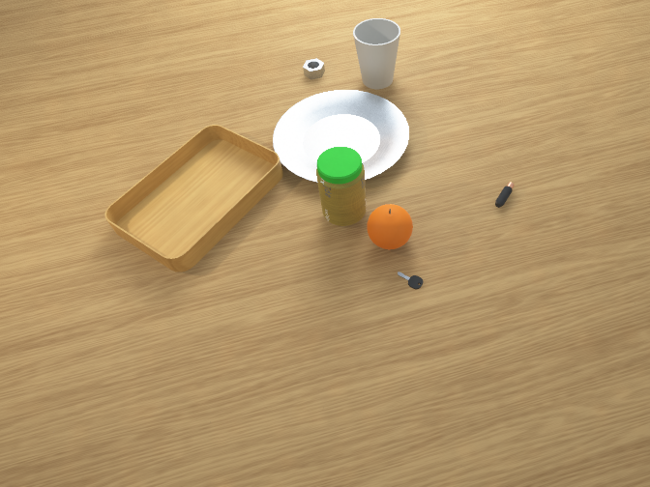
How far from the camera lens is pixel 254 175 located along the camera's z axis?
88.5cm

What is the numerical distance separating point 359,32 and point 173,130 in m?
0.402

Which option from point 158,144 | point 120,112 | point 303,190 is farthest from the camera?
point 120,112

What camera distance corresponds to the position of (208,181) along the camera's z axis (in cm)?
88.7

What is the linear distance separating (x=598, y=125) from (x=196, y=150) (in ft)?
2.401

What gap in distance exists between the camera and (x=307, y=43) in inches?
43.68

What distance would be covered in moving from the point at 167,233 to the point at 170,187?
100 millimetres

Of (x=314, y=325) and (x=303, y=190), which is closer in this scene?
(x=314, y=325)

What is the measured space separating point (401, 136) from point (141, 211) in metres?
0.465

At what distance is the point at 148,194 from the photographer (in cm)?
88.2

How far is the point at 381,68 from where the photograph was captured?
95.0cm

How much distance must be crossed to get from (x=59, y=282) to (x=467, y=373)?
2.037 feet

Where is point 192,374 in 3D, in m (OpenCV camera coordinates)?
(-0.176, 0.176, 0.684)

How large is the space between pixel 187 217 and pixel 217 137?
0.186m

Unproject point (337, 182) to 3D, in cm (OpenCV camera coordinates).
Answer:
(1.8, -8.8, 71.8)

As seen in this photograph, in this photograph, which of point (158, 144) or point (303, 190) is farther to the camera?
point (158, 144)

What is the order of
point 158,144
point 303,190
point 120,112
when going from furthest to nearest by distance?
point 120,112
point 158,144
point 303,190

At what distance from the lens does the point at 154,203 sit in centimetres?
86.9

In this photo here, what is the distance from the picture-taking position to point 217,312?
735 mm

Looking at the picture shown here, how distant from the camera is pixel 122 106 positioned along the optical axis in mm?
1037

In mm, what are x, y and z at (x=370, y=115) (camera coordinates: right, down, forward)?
(87, -242, 941)

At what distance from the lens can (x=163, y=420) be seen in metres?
0.651
